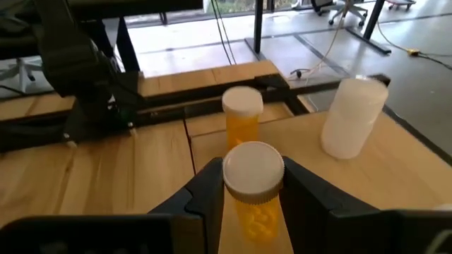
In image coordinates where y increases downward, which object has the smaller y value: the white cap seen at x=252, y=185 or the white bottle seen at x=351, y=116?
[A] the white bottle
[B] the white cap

[A]

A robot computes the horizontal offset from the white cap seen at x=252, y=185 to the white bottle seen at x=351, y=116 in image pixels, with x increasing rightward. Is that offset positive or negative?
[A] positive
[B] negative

[A]

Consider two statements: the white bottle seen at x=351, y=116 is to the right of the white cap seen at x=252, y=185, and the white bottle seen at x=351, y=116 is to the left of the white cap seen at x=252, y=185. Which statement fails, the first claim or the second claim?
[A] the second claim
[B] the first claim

[A]

